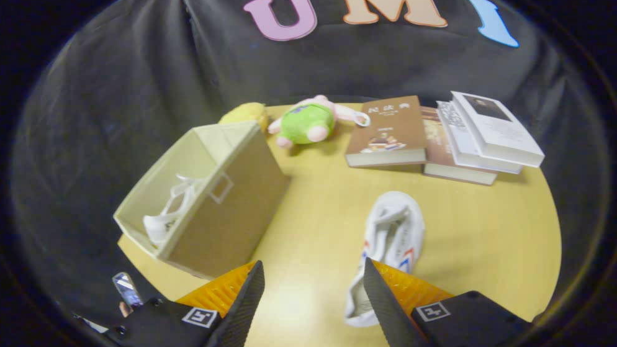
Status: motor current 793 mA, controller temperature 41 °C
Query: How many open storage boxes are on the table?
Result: Just one.
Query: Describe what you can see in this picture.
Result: A gripper with black and orange fingers reaches toward a white shoe on a table. An open beige box with something white inside stands to the left, with soft toys and several books toward the back. Dark fabric with large colored letters hangs behind it all.
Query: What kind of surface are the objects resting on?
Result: They are on a light yellow tabletop with a rounded edge.
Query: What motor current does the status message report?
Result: 793 mA
Query: Tell me the distance between the beige fabric storage box at [234, 210] and the spot at pixel [481, 229]. Measure in inches. Roughly is fine. Format: JSON
Result: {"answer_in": 17}
Query: Which one's nearer, the green-and-pink plush toy at [306, 122] or the beige fabric storage box at [234, 210]? Format: JSON
Result: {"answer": "beige fabric storage box"}
